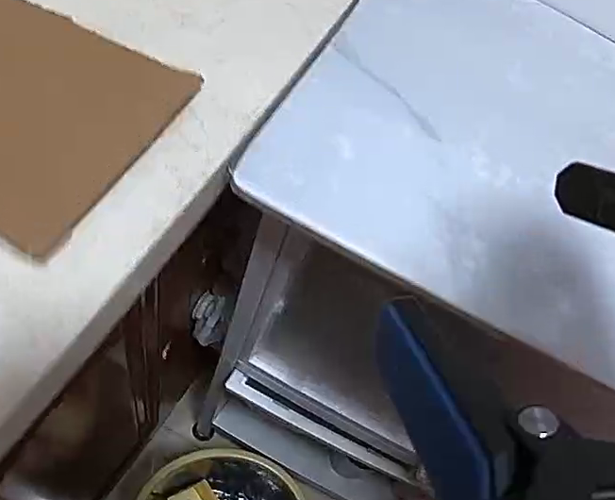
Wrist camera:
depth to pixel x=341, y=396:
59.8 cm
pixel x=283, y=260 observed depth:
43.3 cm
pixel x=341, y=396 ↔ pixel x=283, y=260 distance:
22.8 cm
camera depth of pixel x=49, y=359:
26.8 cm
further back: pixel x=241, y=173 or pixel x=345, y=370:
pixel x=345, y=370
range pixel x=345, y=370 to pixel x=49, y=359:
33.3 cm
